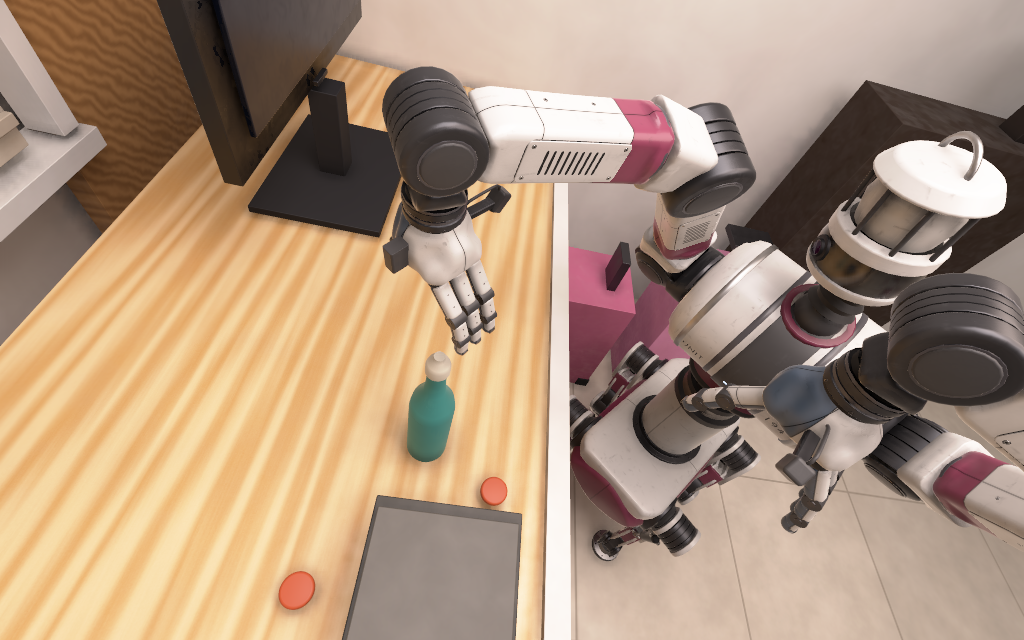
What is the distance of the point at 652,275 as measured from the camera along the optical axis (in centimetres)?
82.8

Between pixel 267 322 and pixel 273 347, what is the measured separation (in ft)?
0.189

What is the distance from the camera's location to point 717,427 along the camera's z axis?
3.326ft

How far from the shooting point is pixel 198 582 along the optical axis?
0.591m

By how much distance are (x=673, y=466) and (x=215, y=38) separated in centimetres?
124.6

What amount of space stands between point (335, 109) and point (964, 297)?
102.3 cm

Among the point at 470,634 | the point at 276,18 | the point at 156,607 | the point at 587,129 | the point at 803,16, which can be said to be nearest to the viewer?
the point at 587,129

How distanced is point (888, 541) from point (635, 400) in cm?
142.8

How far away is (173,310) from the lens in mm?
806

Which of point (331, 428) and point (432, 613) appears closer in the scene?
point (432, 613)

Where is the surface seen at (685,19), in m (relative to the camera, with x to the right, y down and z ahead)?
(0.501, -0.867, 1.289)

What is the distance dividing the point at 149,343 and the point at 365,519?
48.3 centimetres

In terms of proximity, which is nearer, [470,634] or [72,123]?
[470,634]

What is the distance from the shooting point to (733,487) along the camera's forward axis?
5.845 feet

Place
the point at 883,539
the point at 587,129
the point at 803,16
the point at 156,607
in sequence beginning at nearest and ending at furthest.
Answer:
the point at 587,129
the point at 156,607
the point at 803,16
the point at 883,539

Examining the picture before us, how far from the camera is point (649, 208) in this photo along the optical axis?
1.827 meters

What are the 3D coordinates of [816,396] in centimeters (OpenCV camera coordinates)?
(26.1, 6.6, 38.3)

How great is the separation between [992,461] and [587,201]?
146.3cm

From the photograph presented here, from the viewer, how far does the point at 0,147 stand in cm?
88.9

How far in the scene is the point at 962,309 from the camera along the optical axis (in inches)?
11.43

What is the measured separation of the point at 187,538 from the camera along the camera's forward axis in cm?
61.6

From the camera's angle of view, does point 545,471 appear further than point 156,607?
Yes

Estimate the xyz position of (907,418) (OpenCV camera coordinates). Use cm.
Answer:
(59.3, 14.8, 67.0)
